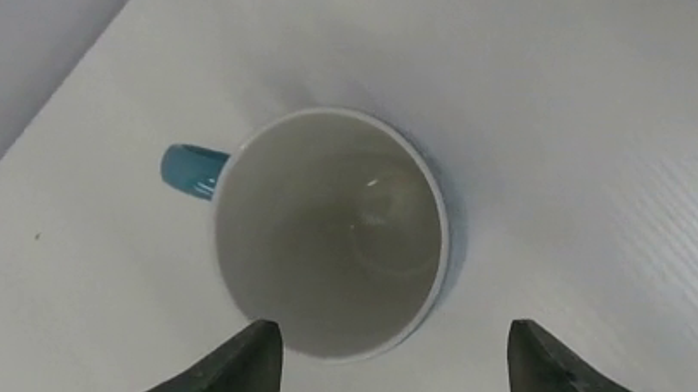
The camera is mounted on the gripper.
(1) How deep is the small mug at pixel (x=327, y=203) relative to the fingertips, in the gripper's pointing direction? Use centimetres.
Solution: 12.1
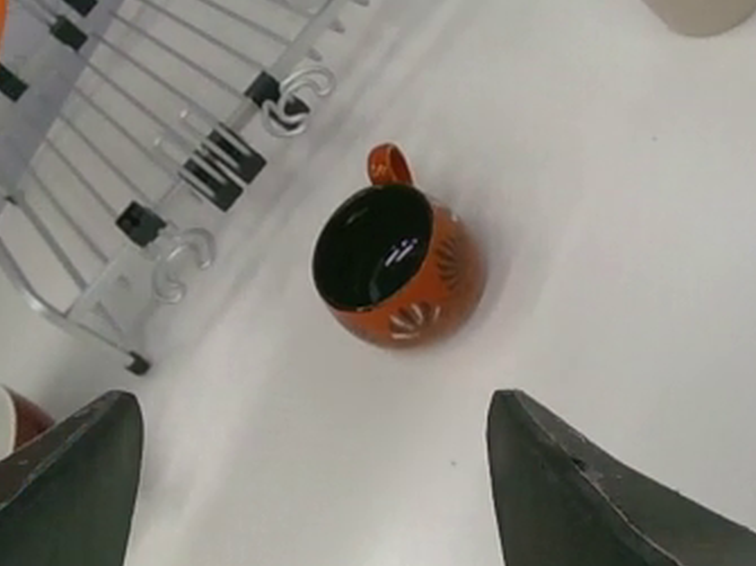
(2) How deep is the mug at pixel (x=396, y=258) relative to the fingertips, in the gripper's pointing direction? Use centimetres.
Solution: 24.0
